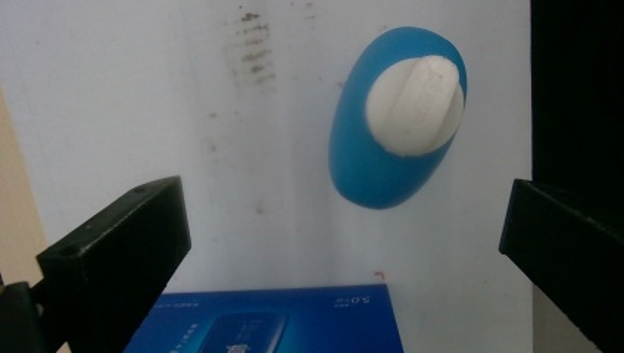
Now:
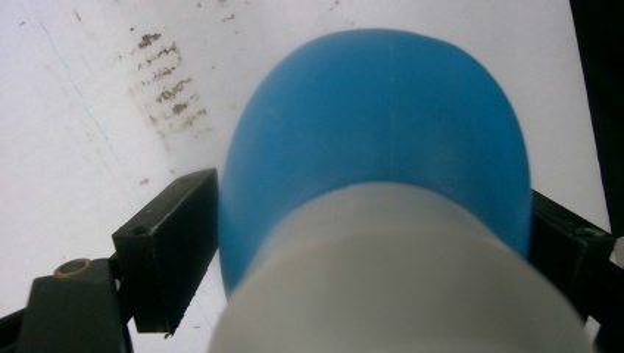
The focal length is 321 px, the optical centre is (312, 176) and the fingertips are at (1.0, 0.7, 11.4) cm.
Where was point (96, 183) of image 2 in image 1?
[175, 108]
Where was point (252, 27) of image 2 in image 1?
[324, 27]
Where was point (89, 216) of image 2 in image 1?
[160, 132]
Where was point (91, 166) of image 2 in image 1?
[176, 95]
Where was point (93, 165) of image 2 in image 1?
[178, 94]
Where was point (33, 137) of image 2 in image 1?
[139, 63]
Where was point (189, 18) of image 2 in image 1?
[282, 10]
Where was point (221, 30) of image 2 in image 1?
[302, 24]
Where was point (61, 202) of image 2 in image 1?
[143, 116]
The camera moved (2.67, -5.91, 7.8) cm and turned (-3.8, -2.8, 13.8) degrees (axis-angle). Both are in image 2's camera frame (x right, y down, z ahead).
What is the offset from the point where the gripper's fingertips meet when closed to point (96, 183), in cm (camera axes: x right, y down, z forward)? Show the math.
Same point in image 1: (175, 108)
Lens distortion: small
With the camera's turn undone = (175, 108) rotated by (3.8, 2.8, -13.8) degrees = (177, 120)
Disparity in x = 177 - 96 = 81 px
Pixels from centre = 177 - 312 = -135 px
Depth = (focal length * move right - pixels from centre * move ahead) / disparity = (321 * 2.67 - (-135) * 7.8) / 81 = (857.07 - (-1053)) / 81 = 1910.07 / 81 = 23.6 cm
Right of the camera ~ -16.1 cm
Down from the camera ~ 0.5 cm
From the fingertips = (right, down, depth) - fingertips = (-16.1, 0.5, 23.6) - (1.0, 0.7, 11.4) = (-17.1, -0.2, 12.2) cm
Would closing now pinch that exact spot? no
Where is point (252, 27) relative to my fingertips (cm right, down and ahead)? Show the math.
Same point in image 1: (324, 27)
Lens distortion: small
With the camera's turn undone = (324, 27) rotated by (3.8, 2.8, -13.8) degrees = (300, 0)
Disparity in x = 300 - 252 = 48 px
Pixels from centre = 300 - 312 = -12 px
Depth = (focal length * move right - pixels from centre * move ahead) / disparity = (321 * 2.67 - (-12) * 7.8) / 48 = (857.07 - (-93.6)) / 48 = 950.67 / 48 = 19.8 cm
Right of the camera = (x - centre x) * depth / focal length = (252 - 312) * 19.8 / 321 = -3.7 cm
Down from the camera = (y - centre y) * depth / focal length = (27 - 176) * 19.8 / 321 = -9.2 cm
From the fingertips = (right, down, depth) - fingertips = (-3.7, -9.2, 19.8) - (1.0, 0.7, 11.4) = (-4.7, -9.9, 8.4) cm
Would closing now pinch that exact spot? no
